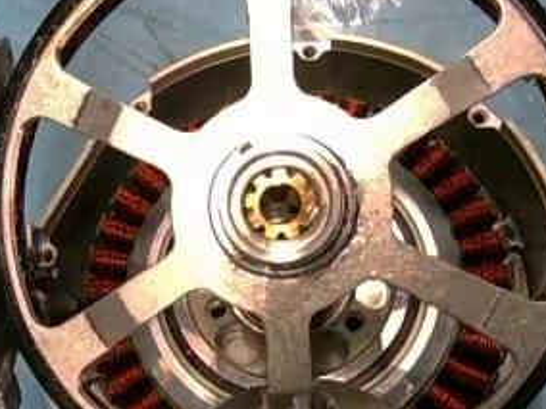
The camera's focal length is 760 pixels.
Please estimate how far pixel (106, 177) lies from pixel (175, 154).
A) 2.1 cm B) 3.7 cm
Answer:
B
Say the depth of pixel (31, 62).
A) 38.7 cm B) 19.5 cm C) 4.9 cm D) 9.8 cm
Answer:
D
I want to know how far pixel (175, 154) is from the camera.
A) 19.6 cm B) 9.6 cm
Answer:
B
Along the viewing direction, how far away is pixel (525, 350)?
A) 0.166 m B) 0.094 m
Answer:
B
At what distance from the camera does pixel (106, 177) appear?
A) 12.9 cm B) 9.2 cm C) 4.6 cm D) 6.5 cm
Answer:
A
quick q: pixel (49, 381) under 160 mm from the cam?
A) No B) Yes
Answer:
B
